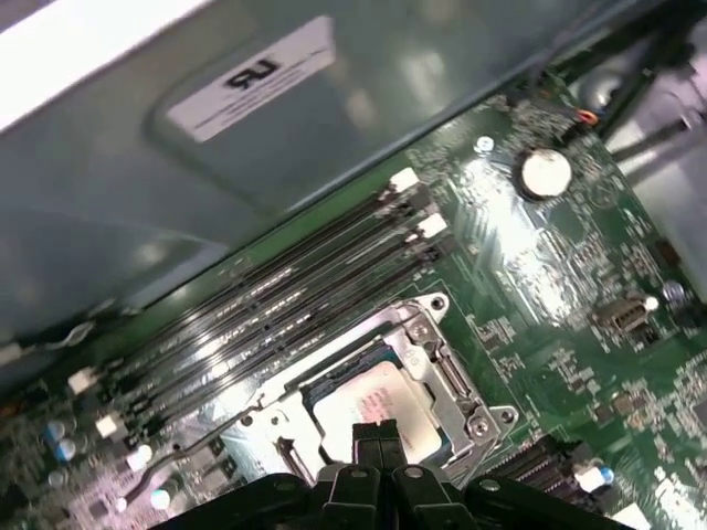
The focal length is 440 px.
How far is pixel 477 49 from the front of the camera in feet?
0.419

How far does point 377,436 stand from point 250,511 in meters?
0.061

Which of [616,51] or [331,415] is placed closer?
[331,415]

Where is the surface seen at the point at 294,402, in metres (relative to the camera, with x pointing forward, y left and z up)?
(0.177, 0.023, -0.054)

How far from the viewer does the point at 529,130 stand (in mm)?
186

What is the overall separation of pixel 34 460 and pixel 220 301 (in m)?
0.106

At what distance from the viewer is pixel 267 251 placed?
0.185 metres

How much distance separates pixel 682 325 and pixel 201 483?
0.214 m

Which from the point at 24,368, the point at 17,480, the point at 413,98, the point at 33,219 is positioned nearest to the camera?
the point at 33,219

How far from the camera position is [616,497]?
16.6 cm

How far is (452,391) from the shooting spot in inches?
7.04

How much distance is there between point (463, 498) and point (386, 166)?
5.07 inches

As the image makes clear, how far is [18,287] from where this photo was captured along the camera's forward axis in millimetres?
104

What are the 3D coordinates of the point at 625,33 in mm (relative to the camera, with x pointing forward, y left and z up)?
(200, -127, 109)

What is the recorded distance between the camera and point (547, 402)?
0.604 feet

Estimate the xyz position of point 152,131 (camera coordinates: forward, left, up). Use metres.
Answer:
(0.071, 0.033, 0.023)

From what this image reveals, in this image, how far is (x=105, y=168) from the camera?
7.4 cm

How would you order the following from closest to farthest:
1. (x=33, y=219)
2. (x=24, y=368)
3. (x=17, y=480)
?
(x=33, y=219) → (x=24, y=368) → (x=17, y=480)

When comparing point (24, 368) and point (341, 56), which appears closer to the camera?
point (341, 56)

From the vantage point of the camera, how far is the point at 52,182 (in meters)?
0.070

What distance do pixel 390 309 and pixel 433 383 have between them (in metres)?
0.034

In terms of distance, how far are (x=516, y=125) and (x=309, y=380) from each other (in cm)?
13.9

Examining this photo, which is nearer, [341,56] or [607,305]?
[341,56]
